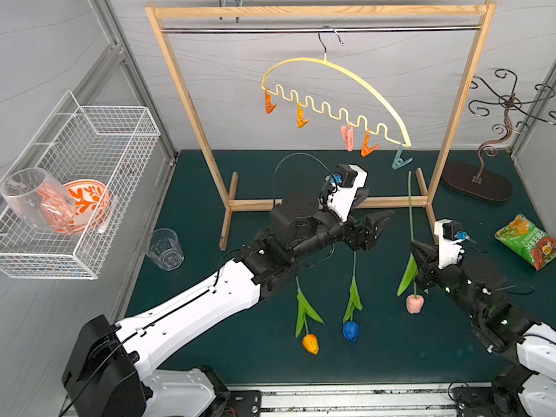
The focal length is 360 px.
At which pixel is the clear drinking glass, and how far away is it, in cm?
(164, 250), 99.2 cm
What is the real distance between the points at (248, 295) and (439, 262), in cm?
38.4
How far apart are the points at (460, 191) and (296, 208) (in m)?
0.745
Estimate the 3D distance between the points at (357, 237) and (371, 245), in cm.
3.4
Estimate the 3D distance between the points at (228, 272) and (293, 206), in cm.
13.4
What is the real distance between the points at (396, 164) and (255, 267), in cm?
37.1
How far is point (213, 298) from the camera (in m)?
0.492
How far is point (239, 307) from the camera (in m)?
0.513
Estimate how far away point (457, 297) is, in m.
0.683
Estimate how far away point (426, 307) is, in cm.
82.5
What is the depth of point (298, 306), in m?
0.889
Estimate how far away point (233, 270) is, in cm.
53.3
